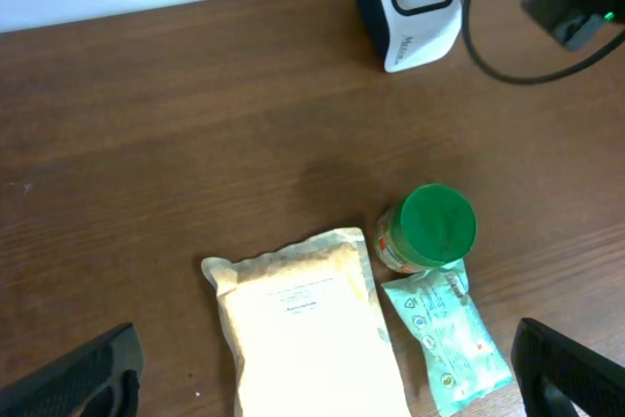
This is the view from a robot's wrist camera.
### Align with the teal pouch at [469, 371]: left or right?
right

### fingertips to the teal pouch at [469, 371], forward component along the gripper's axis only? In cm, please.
around 15.7 cm

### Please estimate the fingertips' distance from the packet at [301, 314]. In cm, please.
around 23.7 cm

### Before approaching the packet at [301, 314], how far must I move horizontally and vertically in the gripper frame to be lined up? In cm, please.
left: 2.4 cm, down: 15.2 cm

